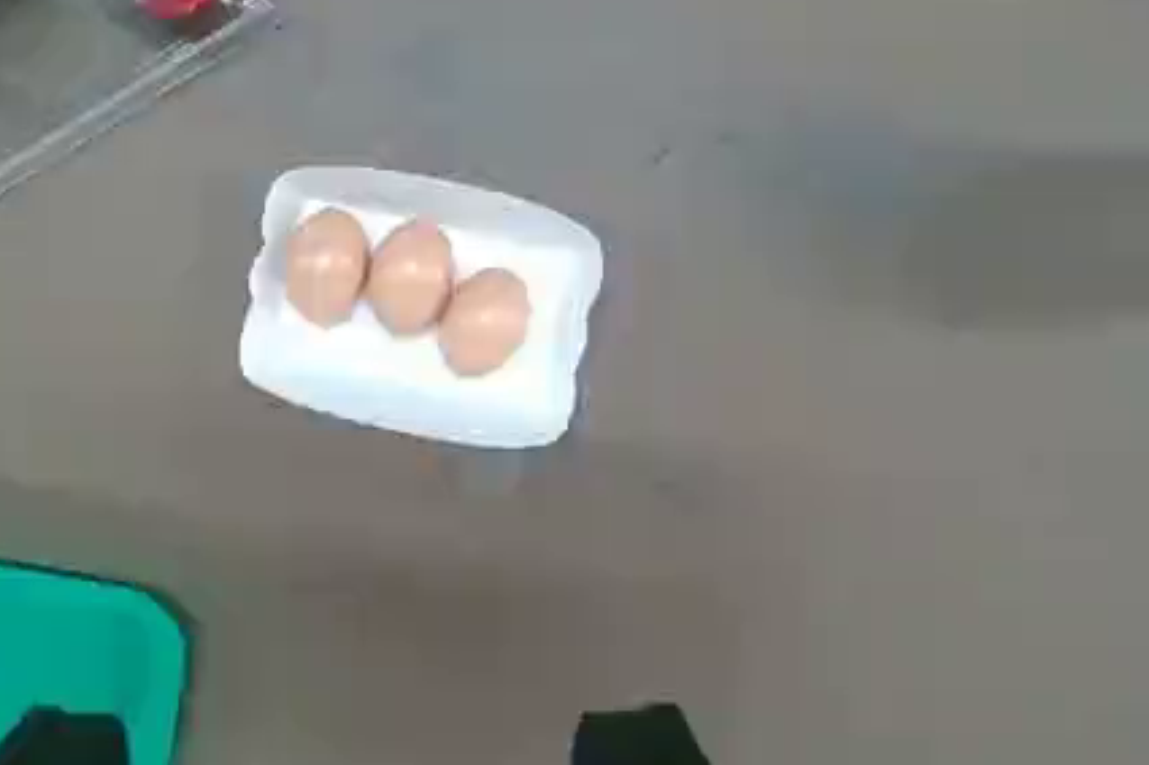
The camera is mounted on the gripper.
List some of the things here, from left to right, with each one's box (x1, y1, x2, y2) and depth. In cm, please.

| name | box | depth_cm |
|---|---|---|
| white tray | [241, 168, 603, 449] | 54.1 |
| brown egg | [284, 208, 368, 327] | 51.5 |
| brown egg | [368, 219, 454, 335] | 51.4 |
| brown egg | [438, 268, 533, 376] | 51.8 |

